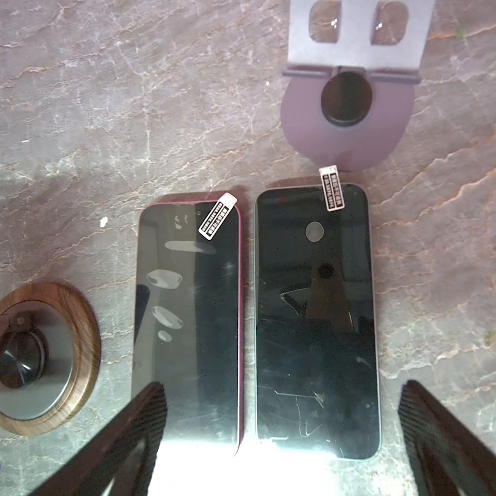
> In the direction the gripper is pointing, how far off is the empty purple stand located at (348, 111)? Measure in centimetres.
Approx. 13.4 cm.
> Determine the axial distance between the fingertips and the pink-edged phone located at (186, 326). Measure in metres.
Approx. 0.072 m.
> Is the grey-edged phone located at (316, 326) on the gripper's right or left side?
Right.
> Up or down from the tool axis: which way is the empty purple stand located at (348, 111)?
Up.
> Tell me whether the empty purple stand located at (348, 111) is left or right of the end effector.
Right.
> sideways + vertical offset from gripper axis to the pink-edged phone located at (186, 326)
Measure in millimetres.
Left by 56 mm / down by 36 mm.
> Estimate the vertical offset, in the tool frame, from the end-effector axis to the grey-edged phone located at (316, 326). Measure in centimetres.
Down by 2.8 cm.
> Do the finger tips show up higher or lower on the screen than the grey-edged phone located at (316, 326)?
Lower.
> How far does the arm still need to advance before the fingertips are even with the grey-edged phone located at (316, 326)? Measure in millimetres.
Approx. 63 mm.
